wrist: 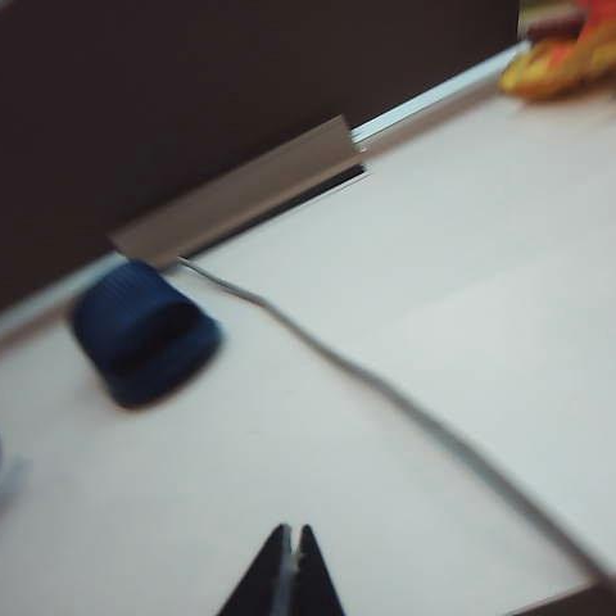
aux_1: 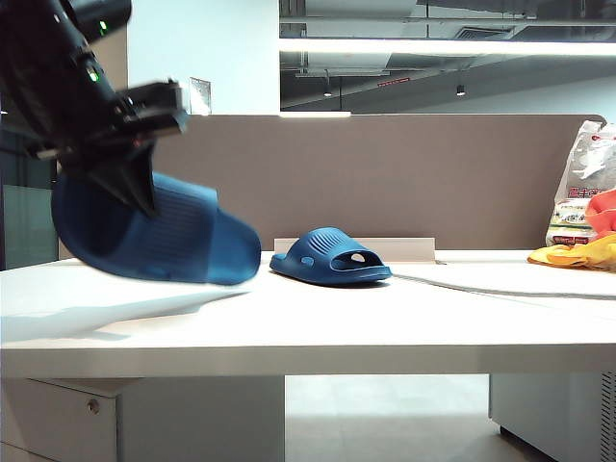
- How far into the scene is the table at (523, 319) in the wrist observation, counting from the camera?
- 34 cm
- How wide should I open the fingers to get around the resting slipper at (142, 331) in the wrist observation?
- 10 cm
